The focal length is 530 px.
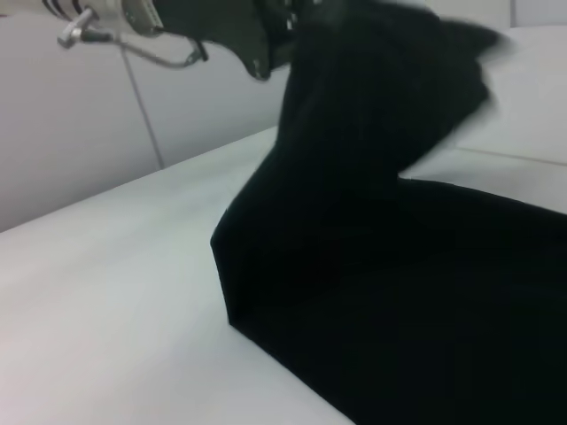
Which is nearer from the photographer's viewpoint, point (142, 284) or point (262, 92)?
point (142, 284)

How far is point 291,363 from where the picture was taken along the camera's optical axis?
33.5cm

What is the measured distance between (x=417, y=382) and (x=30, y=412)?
25.6 centimetres

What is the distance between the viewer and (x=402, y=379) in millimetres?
298

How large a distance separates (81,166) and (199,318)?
0.52 m

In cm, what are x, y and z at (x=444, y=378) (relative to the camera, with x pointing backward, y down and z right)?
(-29.2, 8.9, 8.4)

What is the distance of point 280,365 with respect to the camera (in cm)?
34.1

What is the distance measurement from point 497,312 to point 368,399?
0.333 feet

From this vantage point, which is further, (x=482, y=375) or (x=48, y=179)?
(x=48, y=179)

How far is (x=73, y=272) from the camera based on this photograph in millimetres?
555

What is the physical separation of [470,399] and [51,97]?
2.394 ft

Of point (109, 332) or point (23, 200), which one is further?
point (23, 200)

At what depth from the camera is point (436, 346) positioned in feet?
1.04

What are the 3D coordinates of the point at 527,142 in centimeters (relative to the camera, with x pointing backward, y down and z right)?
(-57.8, -7.7, 25.5)

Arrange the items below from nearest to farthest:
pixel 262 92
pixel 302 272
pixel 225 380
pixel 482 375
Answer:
1. pixel 482 375
2. pixel 225 380
3. pixel 302 272
4. pixel 262 92

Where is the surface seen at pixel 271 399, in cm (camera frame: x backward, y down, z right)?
(-31.7, 10.9, -1.0)

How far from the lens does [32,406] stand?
1.206 feet

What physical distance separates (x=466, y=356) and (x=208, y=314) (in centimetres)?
19.9

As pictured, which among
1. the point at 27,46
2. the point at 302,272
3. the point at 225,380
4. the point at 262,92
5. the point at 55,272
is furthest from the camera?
the point at 262,92

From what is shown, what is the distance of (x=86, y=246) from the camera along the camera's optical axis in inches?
24.04

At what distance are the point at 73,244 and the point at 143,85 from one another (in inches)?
13.01

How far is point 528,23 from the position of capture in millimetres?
1114

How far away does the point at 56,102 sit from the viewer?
799 mm
